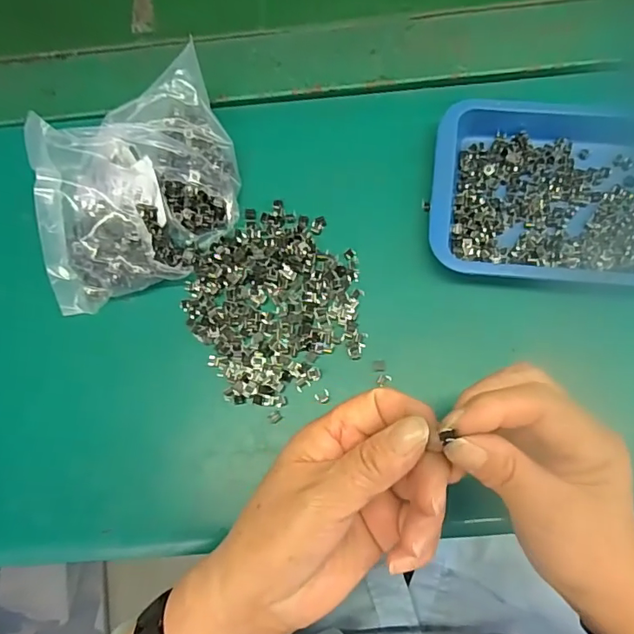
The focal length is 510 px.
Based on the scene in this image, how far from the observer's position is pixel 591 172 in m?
0.331

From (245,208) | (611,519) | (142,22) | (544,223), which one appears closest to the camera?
(611,519)

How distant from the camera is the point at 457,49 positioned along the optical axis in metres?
0.368

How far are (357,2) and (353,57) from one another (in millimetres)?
51

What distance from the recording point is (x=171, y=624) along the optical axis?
0.229m

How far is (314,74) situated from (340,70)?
19 mm

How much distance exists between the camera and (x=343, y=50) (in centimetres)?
38.5

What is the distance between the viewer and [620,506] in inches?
7.98

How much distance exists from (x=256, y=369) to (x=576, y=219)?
0.228 meters

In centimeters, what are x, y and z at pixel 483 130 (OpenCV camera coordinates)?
(11.4, -12.4, 34.8)

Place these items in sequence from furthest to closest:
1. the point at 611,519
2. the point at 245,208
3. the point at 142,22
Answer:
the point at 142,22 → the point at 245,208 → the point at 611,519

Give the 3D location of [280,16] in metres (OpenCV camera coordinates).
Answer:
(-0.024, -0.221, 0.407)

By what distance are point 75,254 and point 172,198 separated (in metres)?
0.069

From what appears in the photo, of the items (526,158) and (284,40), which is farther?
(284,40)

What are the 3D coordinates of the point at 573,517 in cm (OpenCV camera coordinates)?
(11.0, 8.6, 20.0)

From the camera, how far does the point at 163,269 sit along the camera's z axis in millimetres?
336

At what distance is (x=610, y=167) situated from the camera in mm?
331

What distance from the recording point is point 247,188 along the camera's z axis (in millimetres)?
361

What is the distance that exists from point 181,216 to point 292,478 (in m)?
0.202

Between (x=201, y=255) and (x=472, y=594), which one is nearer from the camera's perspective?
(x=201, y=255)

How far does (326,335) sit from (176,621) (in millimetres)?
177

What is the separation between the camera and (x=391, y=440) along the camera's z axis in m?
0.212

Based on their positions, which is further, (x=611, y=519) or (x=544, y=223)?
(x=544, y=223)
